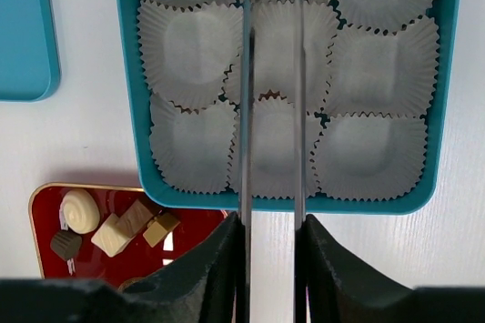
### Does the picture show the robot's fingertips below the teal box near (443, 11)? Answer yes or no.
Yes.

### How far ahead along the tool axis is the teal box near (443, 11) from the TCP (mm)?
116

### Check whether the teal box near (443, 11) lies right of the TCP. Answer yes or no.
Yes.

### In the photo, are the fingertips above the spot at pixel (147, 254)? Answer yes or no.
Yes.

